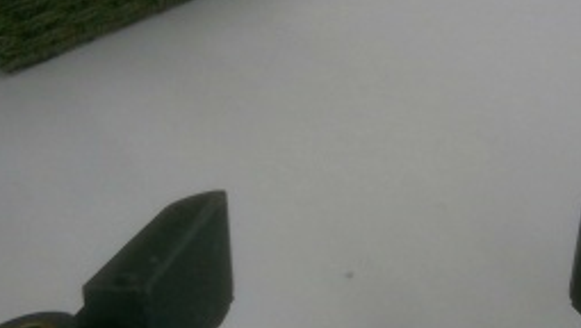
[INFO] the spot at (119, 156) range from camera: 27.9 cm
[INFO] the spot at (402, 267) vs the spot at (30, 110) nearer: The spot at (402, 267)
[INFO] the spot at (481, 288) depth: 19.1 cm
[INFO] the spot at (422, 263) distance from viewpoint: 20.4 cm
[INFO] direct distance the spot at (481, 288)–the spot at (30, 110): 27.7 cm
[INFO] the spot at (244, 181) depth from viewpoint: 25.3 cm
